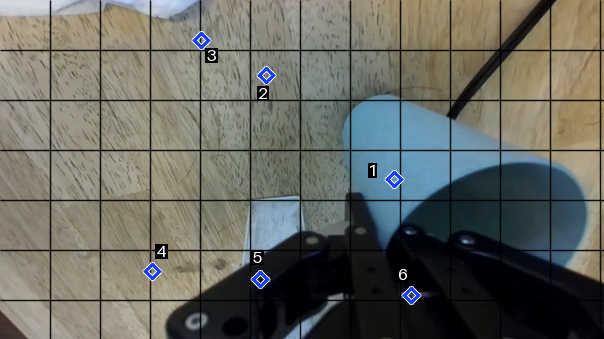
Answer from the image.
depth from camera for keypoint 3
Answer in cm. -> About 21.2 cm
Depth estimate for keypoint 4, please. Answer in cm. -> About 29.9 cm
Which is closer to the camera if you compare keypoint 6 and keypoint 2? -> Keypoint 6
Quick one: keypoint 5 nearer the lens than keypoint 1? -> Yes
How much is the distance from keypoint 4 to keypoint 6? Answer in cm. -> About 26.4 cm
